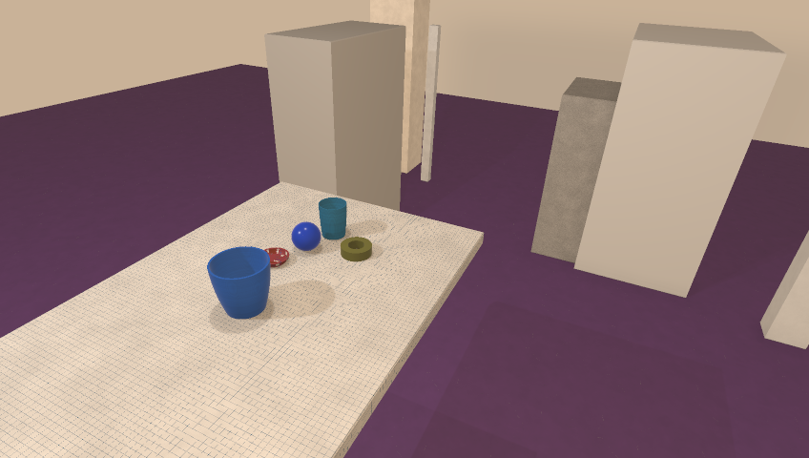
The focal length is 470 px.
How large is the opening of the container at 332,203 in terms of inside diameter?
roughly 5.3 cm
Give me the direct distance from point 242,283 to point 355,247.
roughly 28.0 cm
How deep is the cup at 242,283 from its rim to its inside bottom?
roughly 8.3 cm
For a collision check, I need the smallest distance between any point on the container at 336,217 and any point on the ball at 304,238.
roughly 2.0 cm
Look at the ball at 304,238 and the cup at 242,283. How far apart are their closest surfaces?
roughly 12.3 cm
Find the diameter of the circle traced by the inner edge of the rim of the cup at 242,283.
roughly 8.6 cm
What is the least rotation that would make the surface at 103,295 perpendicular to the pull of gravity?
roughly 0 deg
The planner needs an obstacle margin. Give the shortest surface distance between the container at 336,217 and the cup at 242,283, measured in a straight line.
roughly 19.2 cm
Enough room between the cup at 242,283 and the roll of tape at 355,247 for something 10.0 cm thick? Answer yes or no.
yes
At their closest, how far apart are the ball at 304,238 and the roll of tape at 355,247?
roughly 4.0 cm
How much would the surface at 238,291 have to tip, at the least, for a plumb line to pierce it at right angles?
roughly 84 deg
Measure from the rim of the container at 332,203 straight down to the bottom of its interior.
roughly 6.9 cm
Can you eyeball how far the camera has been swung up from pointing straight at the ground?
roughly 60 deg
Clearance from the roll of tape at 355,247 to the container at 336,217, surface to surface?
roughly 3.2 cm
